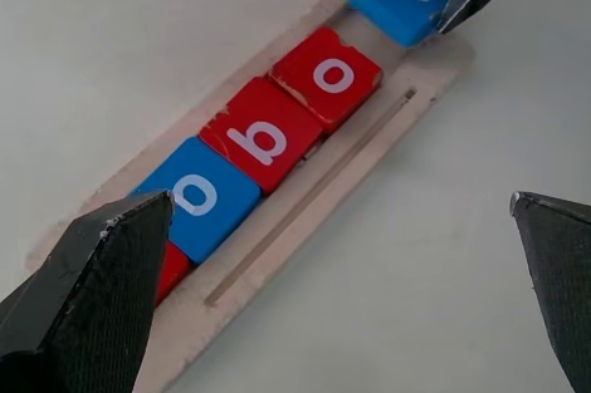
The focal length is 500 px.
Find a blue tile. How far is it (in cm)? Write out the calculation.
Location: (216, 195)
Endpoints: (163, 161), (231, 230)
Apparent span = √((231 − 163)² + (230 − 161)²) = 97 px
Real span ≈ 3.1 cm
Distance from the camera = focal length × real span / apparent span = 500 × 3.1 / 97 = 16.0 cm
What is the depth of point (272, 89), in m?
0.17
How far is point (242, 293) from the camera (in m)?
0.15
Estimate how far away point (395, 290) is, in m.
0.16
